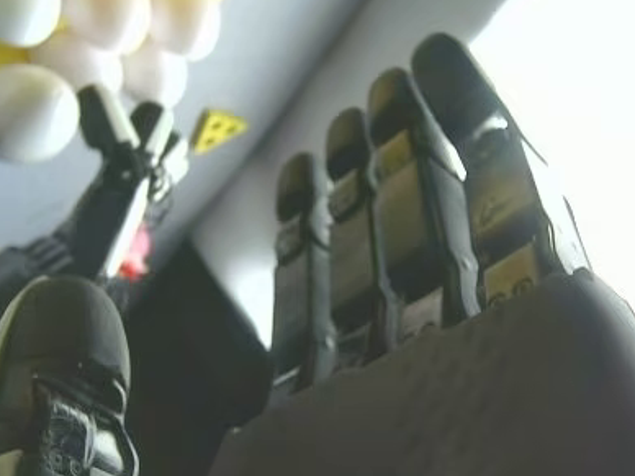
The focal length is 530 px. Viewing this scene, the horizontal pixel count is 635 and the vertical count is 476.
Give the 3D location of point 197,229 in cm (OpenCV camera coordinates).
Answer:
(-14.8, -1.0, 65.2)

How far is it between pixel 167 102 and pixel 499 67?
236mm

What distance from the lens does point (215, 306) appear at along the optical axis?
675mm

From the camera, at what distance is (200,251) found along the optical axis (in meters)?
0.664

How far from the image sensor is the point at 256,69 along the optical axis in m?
0.431

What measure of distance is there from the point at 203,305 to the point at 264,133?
26.8 centimetres

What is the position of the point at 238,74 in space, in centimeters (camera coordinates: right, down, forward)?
(-6.2, -12.8, 42.2)

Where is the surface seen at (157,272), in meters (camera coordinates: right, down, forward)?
(-0.210, 0.046, 0.699)

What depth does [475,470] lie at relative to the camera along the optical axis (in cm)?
5.9

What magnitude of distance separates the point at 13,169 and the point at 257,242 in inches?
10.64

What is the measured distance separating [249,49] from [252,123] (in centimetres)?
10.1

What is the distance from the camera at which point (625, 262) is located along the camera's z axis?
1.280ft

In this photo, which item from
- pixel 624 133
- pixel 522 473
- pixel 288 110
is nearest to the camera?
pixel 522 473

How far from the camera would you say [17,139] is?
0.677ft

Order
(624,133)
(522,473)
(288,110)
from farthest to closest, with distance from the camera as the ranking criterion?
(288,110), (624,133), (522,473)

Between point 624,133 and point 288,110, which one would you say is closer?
point 624,133

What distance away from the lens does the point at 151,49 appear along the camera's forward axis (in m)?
0.278

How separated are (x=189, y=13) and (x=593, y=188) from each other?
0.977ft

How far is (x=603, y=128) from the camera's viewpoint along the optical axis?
0.365m

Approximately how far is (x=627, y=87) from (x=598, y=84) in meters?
0.018

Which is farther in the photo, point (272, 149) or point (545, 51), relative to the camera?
point (272, 149)

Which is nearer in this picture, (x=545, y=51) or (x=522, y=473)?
(x=522, y=473)

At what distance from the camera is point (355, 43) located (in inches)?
17.83
